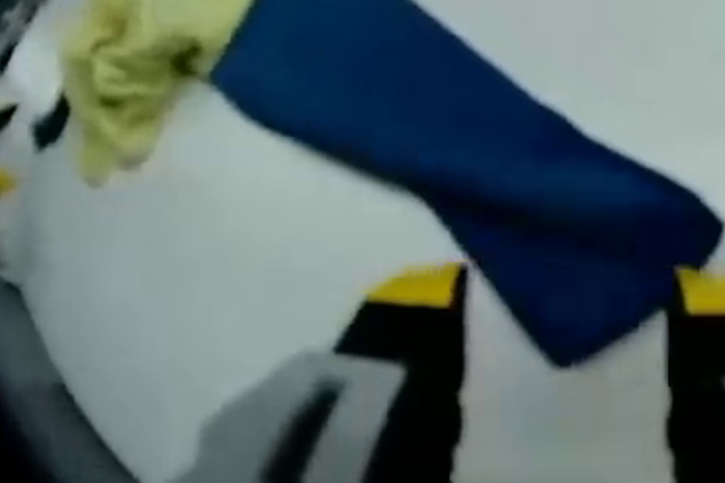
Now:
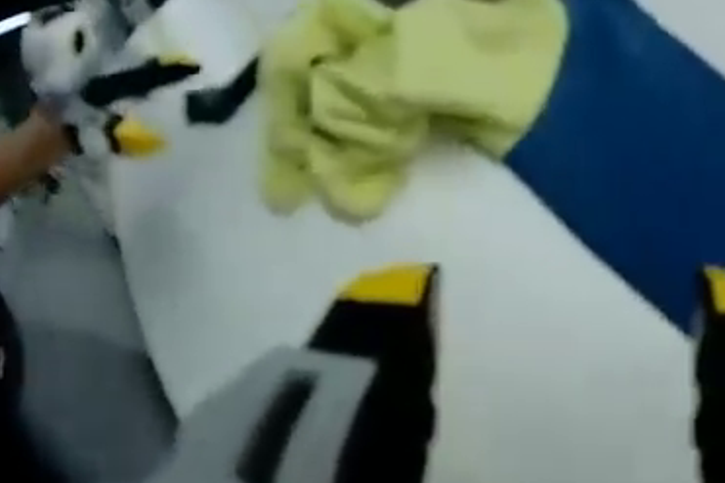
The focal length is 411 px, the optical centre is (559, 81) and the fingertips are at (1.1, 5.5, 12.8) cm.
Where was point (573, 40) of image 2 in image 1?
out of view
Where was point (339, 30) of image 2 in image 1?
[111, 15]
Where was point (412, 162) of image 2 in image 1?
[165, 105]
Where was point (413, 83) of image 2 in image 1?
[150, 38]
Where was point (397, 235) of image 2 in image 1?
[159, 164]
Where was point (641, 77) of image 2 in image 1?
out of view
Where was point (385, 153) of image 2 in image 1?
[143, 101]
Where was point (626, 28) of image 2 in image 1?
out of view
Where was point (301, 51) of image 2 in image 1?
[84, 40]
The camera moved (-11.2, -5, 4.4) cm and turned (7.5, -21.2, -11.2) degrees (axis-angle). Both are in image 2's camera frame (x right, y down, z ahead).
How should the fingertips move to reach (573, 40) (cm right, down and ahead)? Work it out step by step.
In image 1: out of view, so can't triangulate
Depth ≈ 29.7 cm
Right of the camera = (x - centre x) * depth / focal length = (573 - 559) * 29.7 / 411 = 1.0 cm
Down from the camera = (y - centre y) * depth / focal length = (40 - 81) * 29.7 / 411 = -3.0 cm
From the fingertips = (right, down, depth) - fingertips = (1.0, -3.0, 29.7) - (1.1, 5.5, 12.8) = (-0.1, -8.5, 16.9) cm
Between the fingers? no
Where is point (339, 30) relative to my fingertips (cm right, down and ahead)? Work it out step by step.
In image 1: (111, 15)
Lens distortion: too large to triangulate
Depth ≈ 27.1 cm
Right of the camera ≈ -16.3 cm
Down from the camera ≈ -3.8 cm
From the fingertips = (right, down, depth) - fingertips = (-16.3, -3.8, 27.1) - (1.1, 5.5, 12.8) = (-17.4, -9.3, 14.3) cm
Between the fingers? no
